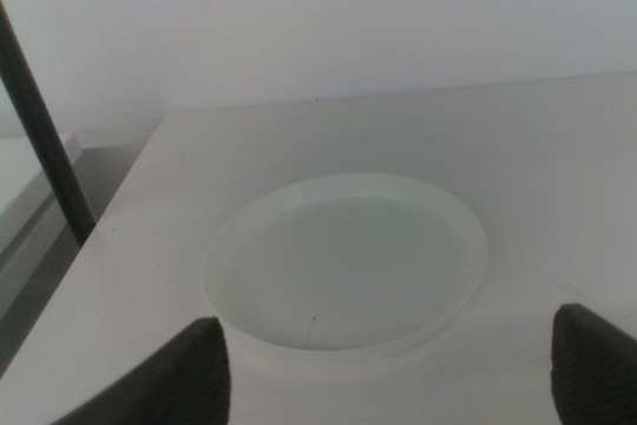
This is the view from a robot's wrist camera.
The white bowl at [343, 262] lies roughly 250 mm from the fingertips.
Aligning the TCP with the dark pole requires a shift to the left.
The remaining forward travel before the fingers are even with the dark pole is 286 mm.
